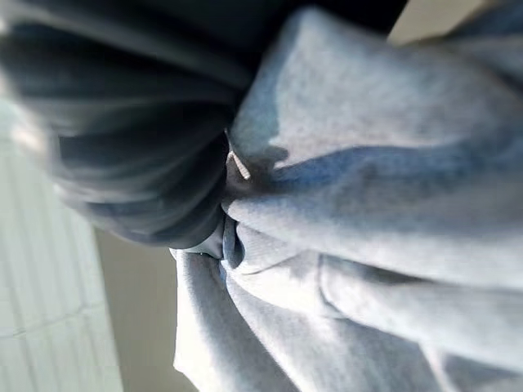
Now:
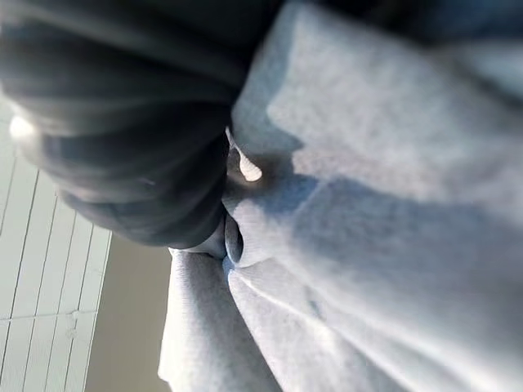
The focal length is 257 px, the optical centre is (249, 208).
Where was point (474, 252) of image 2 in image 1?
out of view
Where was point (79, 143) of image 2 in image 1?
on the gripper
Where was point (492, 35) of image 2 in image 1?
on the gripper
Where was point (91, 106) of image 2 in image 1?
on the gripper
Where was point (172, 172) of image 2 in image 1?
on the gripper
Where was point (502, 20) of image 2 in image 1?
on the gripper
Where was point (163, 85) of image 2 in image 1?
on the gripper
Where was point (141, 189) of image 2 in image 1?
on the gripper
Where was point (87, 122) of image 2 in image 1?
on the gripper
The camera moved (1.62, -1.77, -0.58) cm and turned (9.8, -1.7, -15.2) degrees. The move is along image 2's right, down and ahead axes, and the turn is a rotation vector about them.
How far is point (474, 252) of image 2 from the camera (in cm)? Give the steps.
In image 1: out of view, so can't triangulate
Depth ≈ 5.7 cm
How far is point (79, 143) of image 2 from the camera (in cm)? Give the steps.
In image 1: it moves with the camera, so can't triangulate
Depth ≈ 5.5 cm
